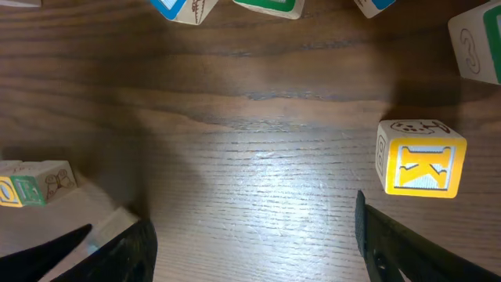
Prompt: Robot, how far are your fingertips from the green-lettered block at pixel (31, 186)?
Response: 20.8 centimeters

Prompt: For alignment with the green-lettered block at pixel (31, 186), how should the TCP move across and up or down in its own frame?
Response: 17.7 centimeters left; 4.9 centimeters down

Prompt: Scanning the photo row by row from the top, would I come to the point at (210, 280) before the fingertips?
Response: no

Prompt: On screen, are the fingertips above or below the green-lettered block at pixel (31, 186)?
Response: below

